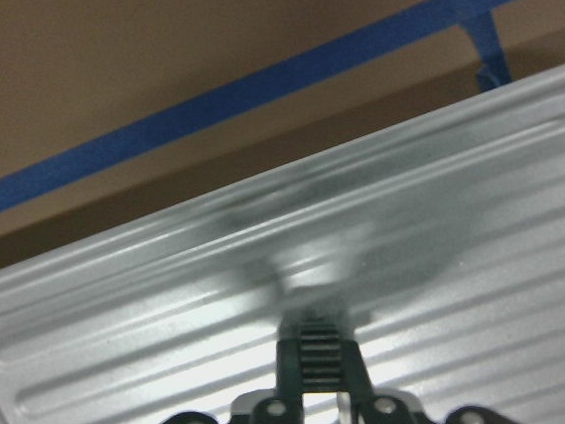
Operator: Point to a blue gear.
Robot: I'd need a view that shows the blue gear, and this one doesn't.
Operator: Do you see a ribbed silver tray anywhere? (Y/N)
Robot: Y.
